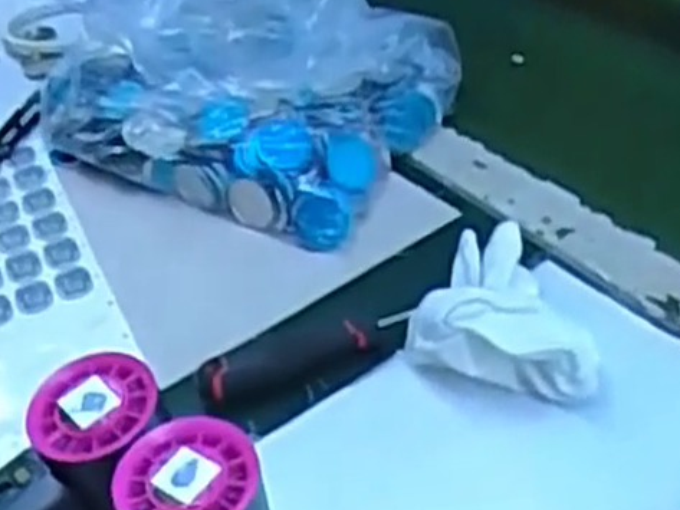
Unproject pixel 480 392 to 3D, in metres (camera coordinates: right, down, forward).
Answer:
(0.063, 0.063, 0.509)

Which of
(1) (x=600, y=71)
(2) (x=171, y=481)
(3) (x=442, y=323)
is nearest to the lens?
(2) (x=171, y=481)

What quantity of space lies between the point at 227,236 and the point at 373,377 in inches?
6.13

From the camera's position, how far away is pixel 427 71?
0.69m

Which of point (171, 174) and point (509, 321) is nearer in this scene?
point (509, 321)

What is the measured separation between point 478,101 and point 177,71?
0.21m

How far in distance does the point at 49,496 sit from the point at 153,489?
5.4 centimetres

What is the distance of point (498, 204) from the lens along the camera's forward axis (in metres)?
0.62

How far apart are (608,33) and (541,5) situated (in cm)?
7.6

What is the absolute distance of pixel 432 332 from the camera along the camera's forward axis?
49.2 cm

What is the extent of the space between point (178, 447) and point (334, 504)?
0.273 ft

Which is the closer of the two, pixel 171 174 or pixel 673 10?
pixel 171 174

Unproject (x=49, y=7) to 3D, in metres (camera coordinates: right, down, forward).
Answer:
(-0.237, -0.202, 0.875)

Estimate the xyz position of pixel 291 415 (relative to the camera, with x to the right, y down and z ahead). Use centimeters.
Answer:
(-2.3, 7.5, 51.1)

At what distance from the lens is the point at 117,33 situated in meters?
0.67

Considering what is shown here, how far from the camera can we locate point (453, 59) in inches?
27.77

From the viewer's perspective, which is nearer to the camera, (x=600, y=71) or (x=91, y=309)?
(x=91, y=309)

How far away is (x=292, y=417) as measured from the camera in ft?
1.67

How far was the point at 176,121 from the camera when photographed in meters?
0.65

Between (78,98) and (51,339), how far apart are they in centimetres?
19.1

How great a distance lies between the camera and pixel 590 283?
1.861 feet

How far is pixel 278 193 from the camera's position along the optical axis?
613 millimetres

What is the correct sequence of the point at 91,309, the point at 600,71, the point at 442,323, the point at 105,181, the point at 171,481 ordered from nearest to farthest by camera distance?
the point at 171,481
the point at 442,323
the point at 91,309
the point at 105,181
the point at 600,71
